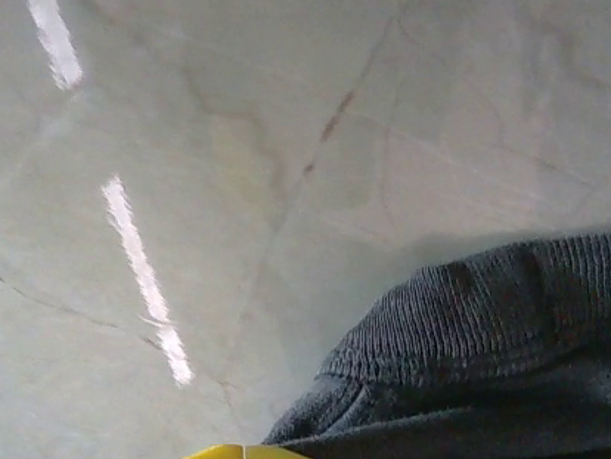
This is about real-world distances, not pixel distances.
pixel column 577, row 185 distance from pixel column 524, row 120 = 0.017 meters.
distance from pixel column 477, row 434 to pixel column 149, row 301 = 0.074 meters.
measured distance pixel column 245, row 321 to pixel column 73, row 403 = 0.058 meters.
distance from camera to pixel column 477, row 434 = 0.113 meters.
